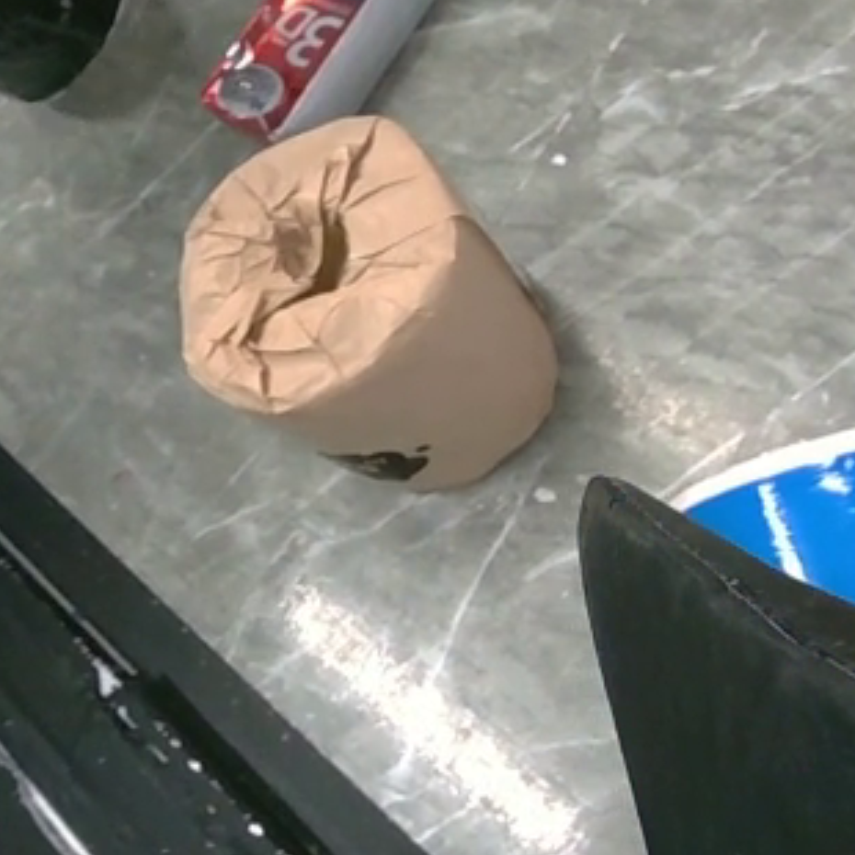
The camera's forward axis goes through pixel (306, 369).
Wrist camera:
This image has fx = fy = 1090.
Give three numbers, x, y, z, in millimetres: the position of the tan roll relative to the camera, with axes x right, y down, z forward. [16, -20, 340]
